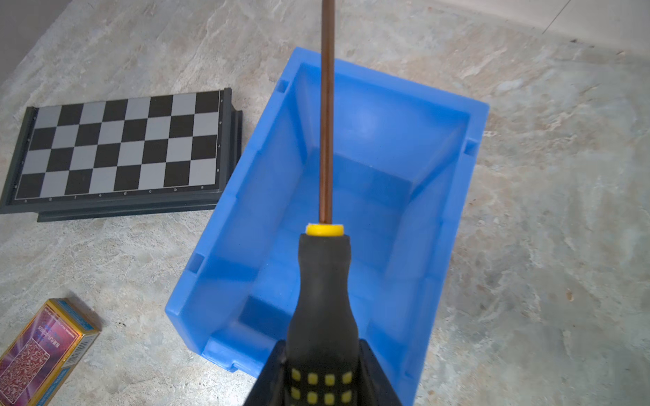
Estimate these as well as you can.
Between the black-and-white chessboard at 120,145 and the thin shaft at 326,121, what's the distance (m)? Format: JSON
Answer:
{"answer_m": 0.296}
Between the open blue bin at 248,197 and the screwdriver at 322,302, what's the distance (m)? Format: JSON
Answer:
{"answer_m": 0.126}
Between the surface at 48,259 and the surface at 314,293, what's the distance (m)? Format: JSON
Answer:
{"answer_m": 0.380}
Between the surface at 97,301 and the surface at 115,184, what's the distance (m)? Format: JSON
Answer:
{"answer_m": 0.125}
